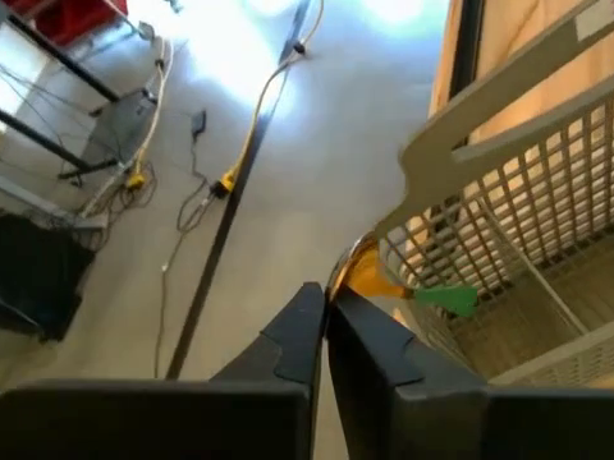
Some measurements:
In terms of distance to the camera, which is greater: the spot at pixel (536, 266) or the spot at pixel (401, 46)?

the spot at pixel (401, 46)

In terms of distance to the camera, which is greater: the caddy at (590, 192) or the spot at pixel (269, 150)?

the spot at pixel (269, 150)

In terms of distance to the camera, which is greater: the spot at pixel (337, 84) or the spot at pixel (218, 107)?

the spot at pixel (218, 107)

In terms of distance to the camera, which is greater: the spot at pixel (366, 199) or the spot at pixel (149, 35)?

the spot at pixel (149, 35)

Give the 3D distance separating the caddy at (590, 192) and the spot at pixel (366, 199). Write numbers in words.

one hundred fourteen centimetres

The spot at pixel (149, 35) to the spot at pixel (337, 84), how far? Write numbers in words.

two hundred eight centimetres

